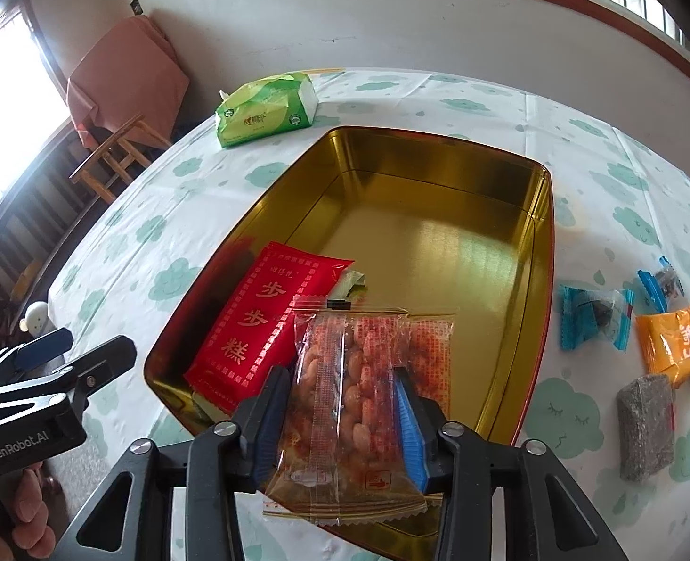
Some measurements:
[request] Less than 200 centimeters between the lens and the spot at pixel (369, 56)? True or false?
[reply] true
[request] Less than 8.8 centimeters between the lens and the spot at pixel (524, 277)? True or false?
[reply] false
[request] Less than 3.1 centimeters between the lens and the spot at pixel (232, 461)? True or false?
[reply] false
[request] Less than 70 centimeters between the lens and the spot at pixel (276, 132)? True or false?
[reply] true
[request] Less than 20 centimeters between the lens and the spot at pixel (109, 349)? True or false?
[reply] true
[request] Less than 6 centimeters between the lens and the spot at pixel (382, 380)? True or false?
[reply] false
